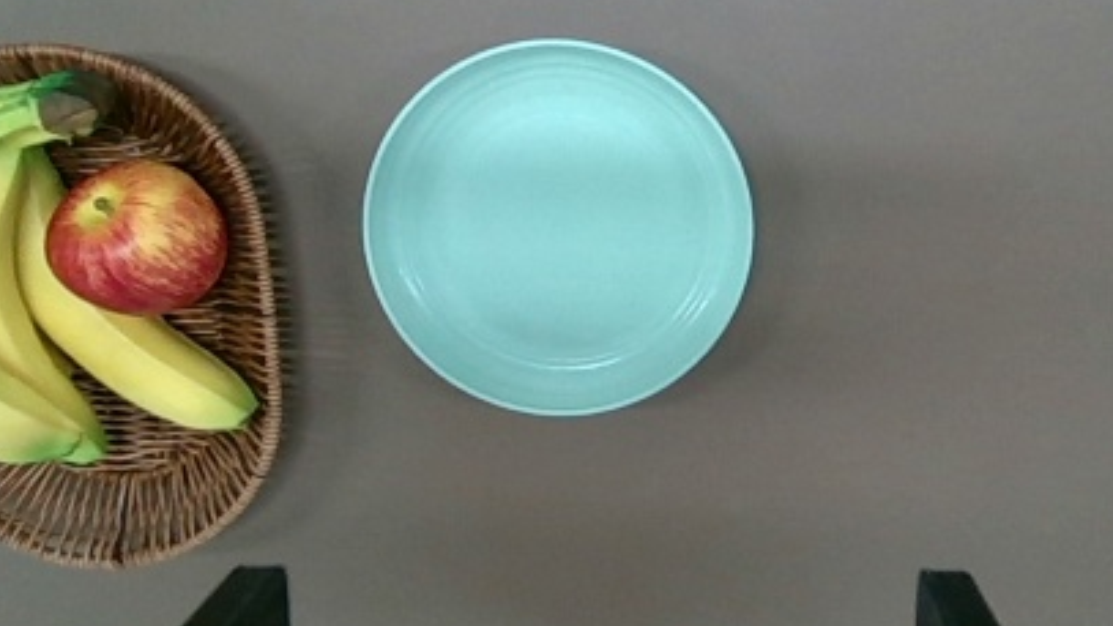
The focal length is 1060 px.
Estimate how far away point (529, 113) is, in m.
0.548
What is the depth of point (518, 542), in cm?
60.3
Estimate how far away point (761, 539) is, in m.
0.602
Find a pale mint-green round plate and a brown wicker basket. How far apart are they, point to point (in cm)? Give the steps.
Pale mint-green round plate: pixel (559, 228), depth ≈ 56.2 cm
Brown wicker basket: pixel (168, 482), depth ≈ 57.9 cm
Offset across the image ≈ 25.9 cm
Depth offset = 57.9 - 56.2 = 1.7 cm
Total distance = sqrt(offset across the image^2 + depth offset^2) = sqrt(25.9^2 + 1.7^2) = 26.0 cm
